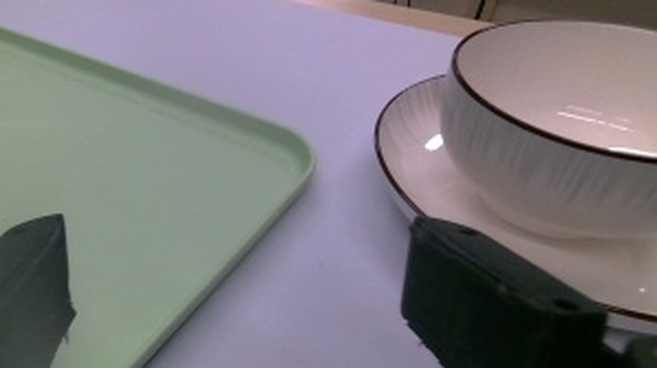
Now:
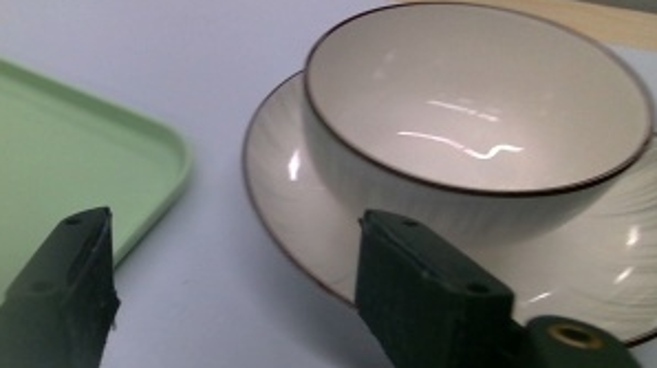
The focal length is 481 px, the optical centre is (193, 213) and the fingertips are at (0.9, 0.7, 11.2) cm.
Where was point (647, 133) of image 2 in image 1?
out of view
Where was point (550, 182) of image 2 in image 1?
out of view
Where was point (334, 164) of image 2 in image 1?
[494, 148]
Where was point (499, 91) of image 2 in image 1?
[626, 103]
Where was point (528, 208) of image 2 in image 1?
out of view
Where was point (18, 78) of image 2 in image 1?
[134, 86]
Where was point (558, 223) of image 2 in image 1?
out of view
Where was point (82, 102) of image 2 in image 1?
[200, 109]
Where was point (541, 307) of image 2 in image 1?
out of view
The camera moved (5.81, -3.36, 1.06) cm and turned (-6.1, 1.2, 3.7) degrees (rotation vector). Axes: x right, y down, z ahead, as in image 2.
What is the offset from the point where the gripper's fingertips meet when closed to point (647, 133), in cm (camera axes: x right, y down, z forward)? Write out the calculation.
Same point in image 1: out of view, so can't triangulate
Depth by eye ≈ 15.5 cm
Right of the camera ≈ 14.8 cm
Down from the camera ≈ -2.6 cm
Offset = (right, down, depth) - fingertips = (14.8, -2.6, 15.5) - (0.9, 0.7, 11.2) = (13.9, -3.3, 4.3) cm
Would the fingertips close on that exact spot? no
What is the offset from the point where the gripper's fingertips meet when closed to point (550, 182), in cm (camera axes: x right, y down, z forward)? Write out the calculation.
Same point in image 1: out of view, so can't triangulate
Depth by eye ≈ 17.2 cm
Right of the camera = (x - centre x) · depth / focal length = (550 - 193) · 17.2 / 481 = 12.8 cm
Down from the camera = (y - centre y) · depth / focal length = (182 - 213) · 17.2 / 481 = -1.1 cm
Offset = (right, down, depth) - fingertips = (12.8, -1.1, 17.2) - (0.9, 0.7, 11.2) = (11.9, -1.8, 6.0) cm
Would the fingertips close on that exact spot? no
